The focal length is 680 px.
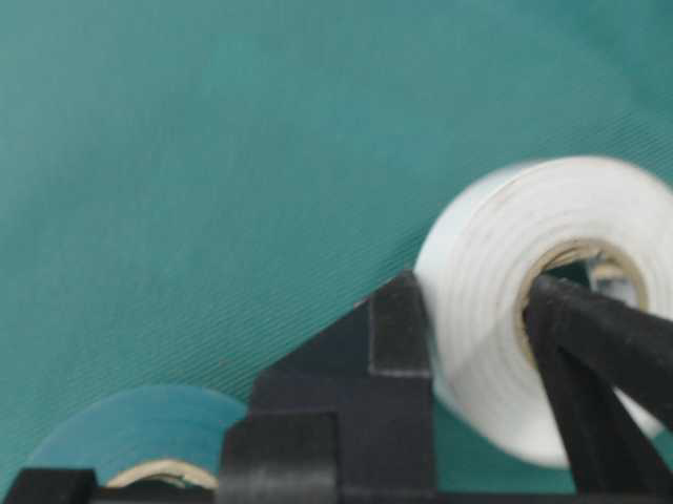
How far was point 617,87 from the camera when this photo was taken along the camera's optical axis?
21.0 cm

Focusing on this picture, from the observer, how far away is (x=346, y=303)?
7.37 inches

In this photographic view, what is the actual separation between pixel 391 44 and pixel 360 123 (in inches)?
1.04

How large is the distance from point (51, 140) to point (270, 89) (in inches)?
2.37

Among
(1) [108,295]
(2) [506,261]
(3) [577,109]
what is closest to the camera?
(2) [506,261]

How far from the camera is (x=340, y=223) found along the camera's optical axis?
7.48 inches

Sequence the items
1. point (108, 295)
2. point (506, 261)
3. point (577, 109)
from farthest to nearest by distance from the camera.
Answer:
1. point (577, 109)
2. point (108, 295)
3. point (506, 261)

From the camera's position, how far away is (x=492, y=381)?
0.157 meters

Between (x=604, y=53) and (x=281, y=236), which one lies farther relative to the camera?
(x=604, y=53)

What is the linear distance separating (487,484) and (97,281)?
11.7 centimetres

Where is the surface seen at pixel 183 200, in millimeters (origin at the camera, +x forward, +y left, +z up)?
(184, 40, 17)

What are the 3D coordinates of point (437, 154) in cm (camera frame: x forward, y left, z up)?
(19.7, -3.1, 3.1)

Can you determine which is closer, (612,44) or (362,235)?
(362,235)

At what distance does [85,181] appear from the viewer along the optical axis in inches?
7.08

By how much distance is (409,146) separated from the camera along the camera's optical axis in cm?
19.6

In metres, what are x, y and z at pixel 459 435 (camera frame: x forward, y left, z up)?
(0.186, -0.035, -0.047)

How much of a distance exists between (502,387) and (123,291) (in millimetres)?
98

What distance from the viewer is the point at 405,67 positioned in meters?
0.200

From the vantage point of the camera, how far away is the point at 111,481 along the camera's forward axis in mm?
154

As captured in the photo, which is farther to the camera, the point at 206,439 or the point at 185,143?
the point at 185,143

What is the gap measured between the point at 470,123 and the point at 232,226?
76mm

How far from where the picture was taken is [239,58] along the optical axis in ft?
0.628

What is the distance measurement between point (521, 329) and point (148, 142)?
0.108m
